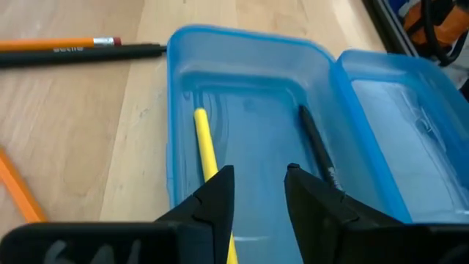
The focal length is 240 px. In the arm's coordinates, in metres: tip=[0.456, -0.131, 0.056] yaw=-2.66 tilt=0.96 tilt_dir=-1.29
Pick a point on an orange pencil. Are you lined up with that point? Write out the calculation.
Orange pencil: at (15, 184)
Where the gripper would land if lowered vertically: (226, 207)
Offset right in the picture ≈ -0.118 m
Offset up in the picture ≈ 0.002 m
Picture right, in the arm's axes = (cos(yaw), sin(yaw)) = (cos(-2.66), sin(-2.66)) = (-0.886, -0.463)
Picture up, in the arm's axes = (-sin(yaw), cos(yaw)) = (0.463, -0.886)
Move = offset right × picture right + offset up × picture up = -0.118 × (-0.886, -0.463) + 0.002 × (0.463, -0.886) = (0.105, 0.053) m
Target = tip + move = (0.456, -0.131) + (0.105, 0.053) = (0.561, -0.078) m
Distance to move = √(0.105² + 0.053²) = 0.118 m
Lined up (within 0.02 m)? 0.118 ≥ 0.02, so no
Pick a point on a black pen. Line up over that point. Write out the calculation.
Black pen: at (326, 168)
Where the gripper would land if lowered vertically: (226, 207)
Offset right in the picture ≈ 0.081 m
Offset up in the picture ≈ 0.037 m
Picture right, in the arm's axes = (cos(yaw), sin(yaw)) = (cos(-2.66), sin(-2.66)) = (-0.886, -0.463)
Picture up, in the arm's axes = (-sin(yaw), cos(yaw)) = (0.463, -0.886)
Move = offset right × picture right + offset up × picture up = 0.081 × (-0.886, -0.463) + 0.037 × (0.463, -0.886) = (-0.055, -0.070) m
Target = tip + move = (0.456, -0.131) + (-0.055, -0.070) = (0.401, -0.201) m
Distance to move = √((-0.055)² + (-0.070)²) = 0.089 m
Lined up before the move (within 0.02 m)? 0.089 ≥ 0.02, so no
